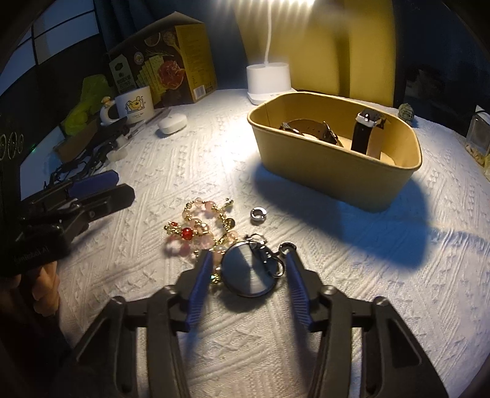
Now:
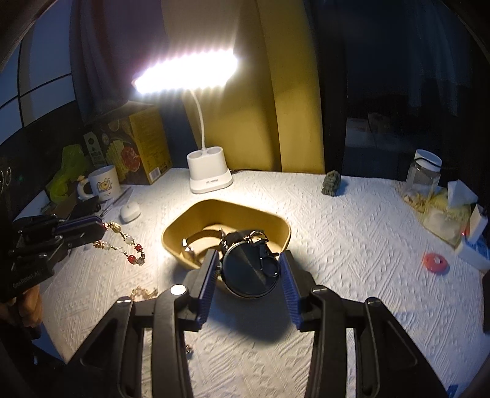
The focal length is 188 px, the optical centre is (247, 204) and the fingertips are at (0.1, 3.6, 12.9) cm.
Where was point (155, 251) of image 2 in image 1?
[217, 156]
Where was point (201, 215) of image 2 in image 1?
[287, 109]
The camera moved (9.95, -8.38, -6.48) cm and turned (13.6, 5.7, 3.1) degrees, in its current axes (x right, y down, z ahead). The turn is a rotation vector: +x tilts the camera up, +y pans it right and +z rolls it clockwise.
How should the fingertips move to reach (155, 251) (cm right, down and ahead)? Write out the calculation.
Match in image 1: (217, 156)
Lens distortion: too large to triangulate
Depth by eye ≈ 29.1 cm
Right of the camera ≈ -16.0 cm
Down from the camera ≈ 8.1 cm
Offset = (right, down, depth) - fingertips = (-16.0, 8.1, 29.1) - (0.1, 3.6, 12.9) = (-16.1, 4.5, 16.2) cm
Between the fingers? no
